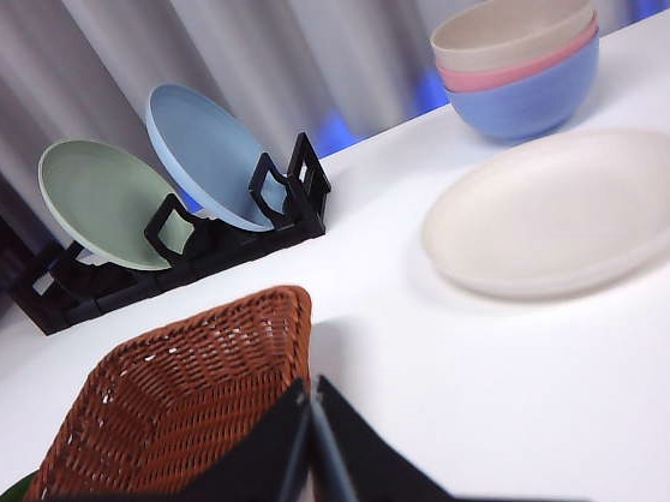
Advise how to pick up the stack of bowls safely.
Support the stack from the bottom bowl and keep it level so the upper bowls don't slide out.
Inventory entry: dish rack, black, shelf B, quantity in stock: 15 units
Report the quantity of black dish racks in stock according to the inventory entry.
The inventory entry lists 15 units of the black dish rack in stock.
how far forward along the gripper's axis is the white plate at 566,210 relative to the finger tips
12.2 in more.
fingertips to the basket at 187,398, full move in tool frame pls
Go 4.0 in left, 6.9 in down and 10.5 in forward.
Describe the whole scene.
A white surface holds a brown woven basket, a black rack with a green plate and a blue plate standing in it, a white plate lying flat, and a stack of three bowls in cream, pink and blue. Pale, folded curtain-like material hangs behind them, and dark gripper fingers show at the bottom edge.
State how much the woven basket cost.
Can't tell from the photo.
